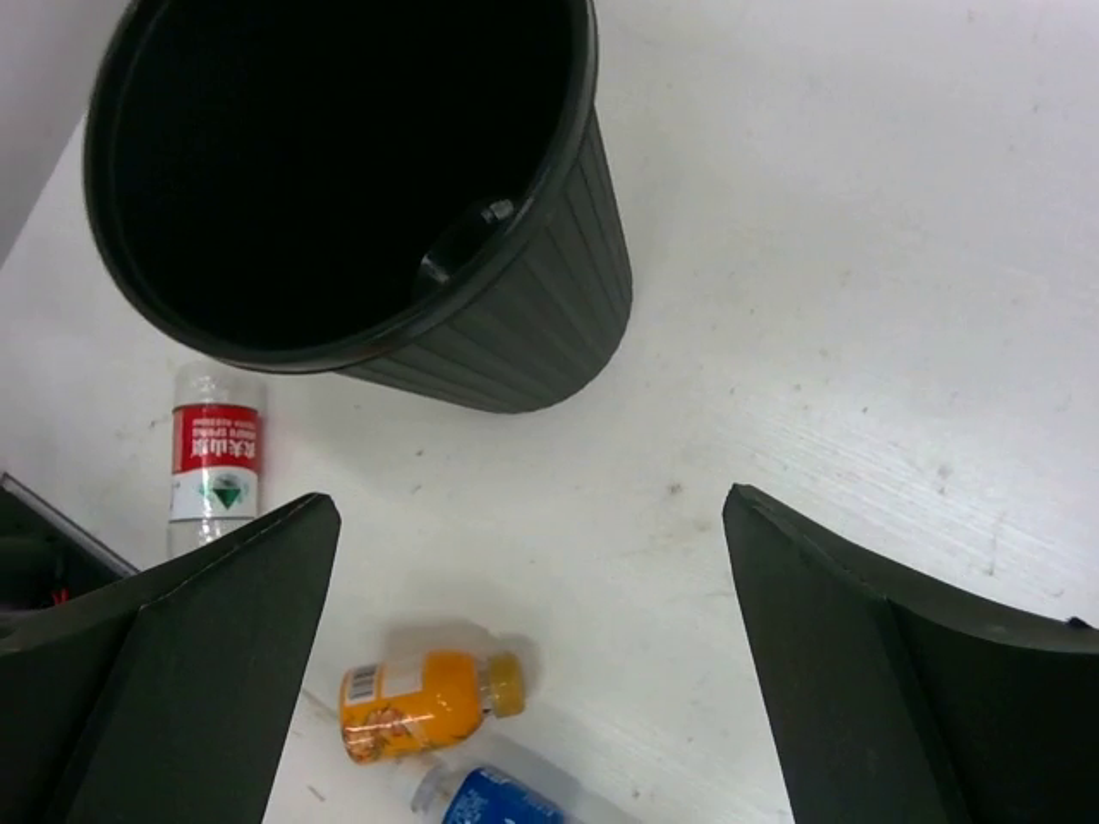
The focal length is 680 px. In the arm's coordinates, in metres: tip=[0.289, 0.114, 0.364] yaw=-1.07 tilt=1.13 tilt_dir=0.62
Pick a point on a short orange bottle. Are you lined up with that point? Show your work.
Short orange bottle: pixel (425, 702)
Spot straight below the gripper: (673, 555)
Error right in the picture ≈ -0.157 m
Error up in the picture ≈ -0.092 m
Picture right, in the arm's axes = (cos(yaw), sin(yaw)) = (cos(-1.07), sin(-1.07)) = (0.480, -0.877)
Picture up, in the arm's axes = (-sin(yaw), cos(yaw)) = (0.877, 0.480)
Move = error right * picture right + error up * picture up = -0.157 * (0.480, -0.877) + (-0.092) * (0.877, 0.480) = (-0.156, 0.094) m
New position = tip + move = (0.289, 0.114) + (-0.156, 0.094) = (0.133, 0.208) m
Distance to move = sqrt((-0.156)^2 + 0.094^2) = 0.182 m
Lined up (within 0.02 m)? 0.182 >= 0.02, so no
